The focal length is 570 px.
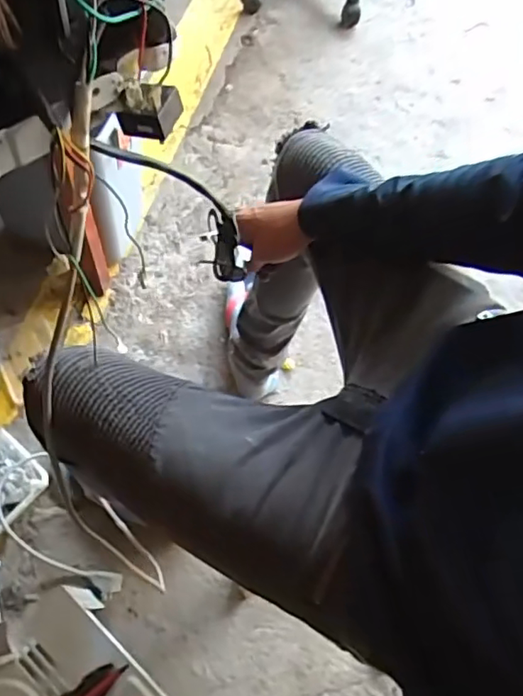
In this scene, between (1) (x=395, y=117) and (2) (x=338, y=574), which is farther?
(1) (x=395, y=117)

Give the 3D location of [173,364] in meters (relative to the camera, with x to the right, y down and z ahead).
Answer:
(-0.191, 0.037, 1.160)

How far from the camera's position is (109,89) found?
43.5 centimetres

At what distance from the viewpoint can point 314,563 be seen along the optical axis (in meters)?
0.506

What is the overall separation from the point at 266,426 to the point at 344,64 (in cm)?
131.5

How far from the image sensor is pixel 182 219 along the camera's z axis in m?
1.295

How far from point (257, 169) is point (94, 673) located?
3.730 feet

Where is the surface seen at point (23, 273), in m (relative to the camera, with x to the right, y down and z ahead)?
(-0.526, -0.161, 1.185)

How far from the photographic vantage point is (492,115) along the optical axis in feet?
5.276

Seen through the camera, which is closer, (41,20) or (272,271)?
(41,20)

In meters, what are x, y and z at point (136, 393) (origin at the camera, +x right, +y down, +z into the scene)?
(-0.132, 0.047, 0.569)

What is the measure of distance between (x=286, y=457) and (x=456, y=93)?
1.375 metres

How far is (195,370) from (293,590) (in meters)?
0.688

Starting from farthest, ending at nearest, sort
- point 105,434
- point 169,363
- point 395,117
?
point 395,117
point 169,363
point 105,434

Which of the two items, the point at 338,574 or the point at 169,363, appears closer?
the point at 338,574

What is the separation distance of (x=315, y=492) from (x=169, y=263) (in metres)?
0.838

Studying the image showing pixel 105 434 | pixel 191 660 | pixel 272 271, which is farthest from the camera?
pixel 191 660

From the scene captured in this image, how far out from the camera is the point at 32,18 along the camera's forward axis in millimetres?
403

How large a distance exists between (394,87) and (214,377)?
3.154ft

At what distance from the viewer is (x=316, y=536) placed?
510mm

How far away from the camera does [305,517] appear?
51.8 cm

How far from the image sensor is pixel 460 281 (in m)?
0.632

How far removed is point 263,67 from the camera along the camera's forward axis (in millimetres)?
1544
